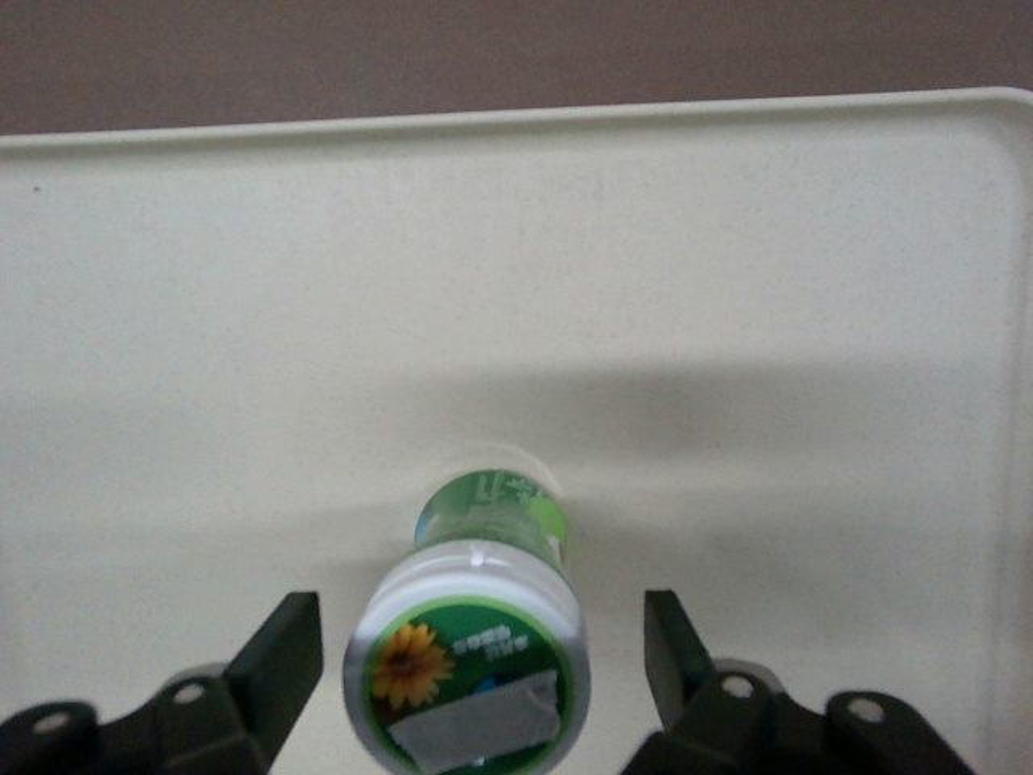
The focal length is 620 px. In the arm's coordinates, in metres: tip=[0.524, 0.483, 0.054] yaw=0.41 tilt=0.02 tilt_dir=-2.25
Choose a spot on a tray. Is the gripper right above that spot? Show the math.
Tray: at (736, 322)
Going straight down, the gripper lands at: (484, 602)
Error right in the picture ≈ 0.079 m
Error up in the picture ≈ 0.066 m
Picture right, in the arm's axes = (cos(yaw), sin(yaw)) = (cos(0.41), sin(0.41)) = (0.917, 0.399)
Picture up, in the arm's axes = (-sin(yaw), cos(yaw)) = (-0.399, 0.917)
Move = error right × picture right + error up × picture up = 0.079 × (0.917, 0.399) + 0.066 × (-0.399, 0.917) = (0.046, 0.092) m
Goal = tip + move = (0.524, 0.483) + (0.046, 0.092) = (0.570, 0.575) m
Length of the move = √(0.046² + 0.092²) = 0.103 m
Lined up (within 0.02 m)? 0.103 ≥ 0.02, so no
